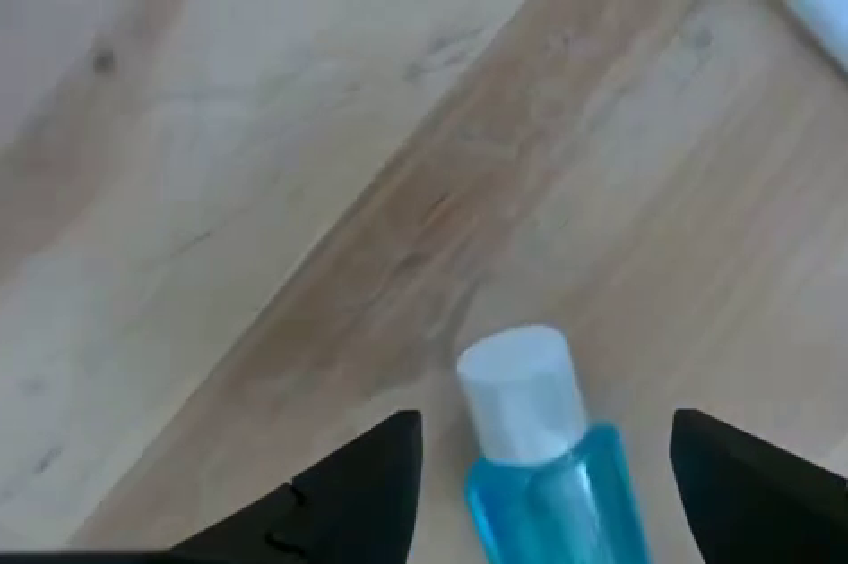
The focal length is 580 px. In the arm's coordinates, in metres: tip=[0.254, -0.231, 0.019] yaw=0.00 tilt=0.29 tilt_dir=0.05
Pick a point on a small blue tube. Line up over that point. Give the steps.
Small blue tube: pixel (545, 484)
Where the gripper would land: (525, 405)
Offset right in the image ≈ 0.004 m
Offset up in the image ≈ -0.020 m
Image right, in the arm's axes = (cos(yaw), sin(yaw)) = (cos(0.00), sin(0.00)) = (1.000, 0.000)
Image up, in the arm's axes = (-sin(yaw), cos(yaw)) = (0.000, 1.000)
Move = offset right * image right + offset up * image up = 0.004 * (1.000, 0.000) + (-0.020) * (0.000, 1.000) = (0.004, -0.020) m
Target = tip + move = (0.254, -0.231) + (0.004, -0.020) = (0.258, -0.251) m
Length of the move = sqrt(0.004^2 + (-0.020)^2) = 0.02040 m
Lined up already (within 0.02 m)? 0.02040 >= 0.02, so no
